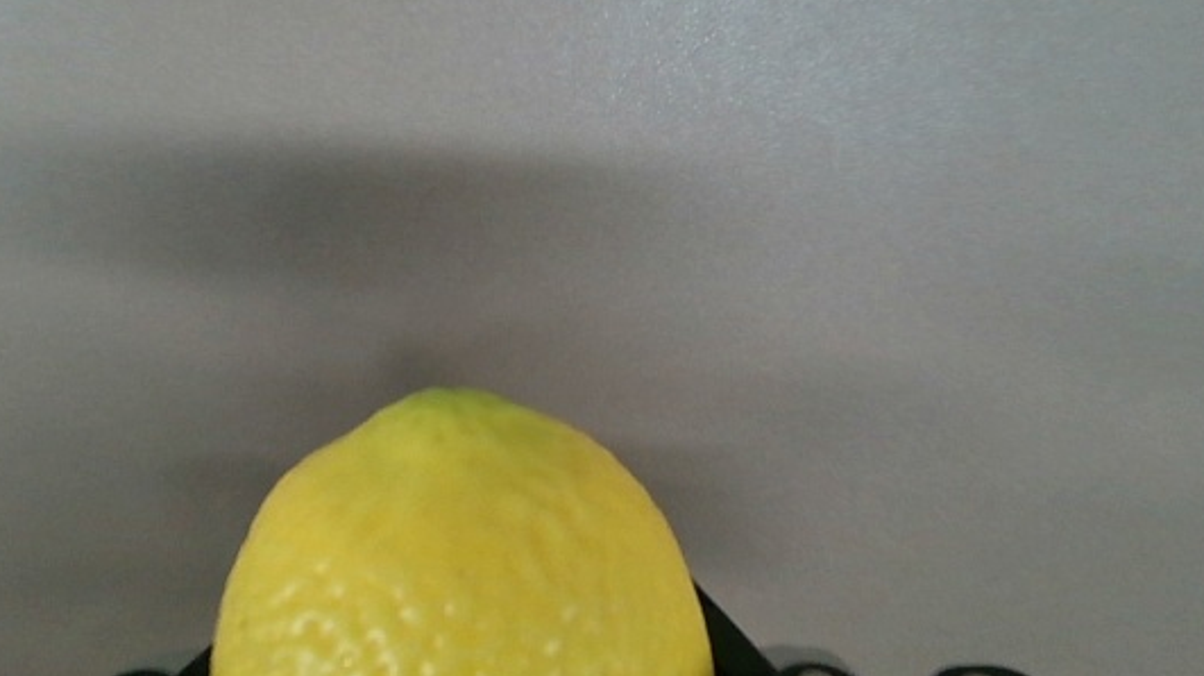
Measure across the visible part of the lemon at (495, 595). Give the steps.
Physical size ~ 6.2 cm
Edge pixels: (225, 595), (694, 595)
Apparent size = 694 - 225 = 469 px
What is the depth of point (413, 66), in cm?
20.8
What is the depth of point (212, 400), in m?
0.223
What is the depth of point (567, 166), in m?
0.210
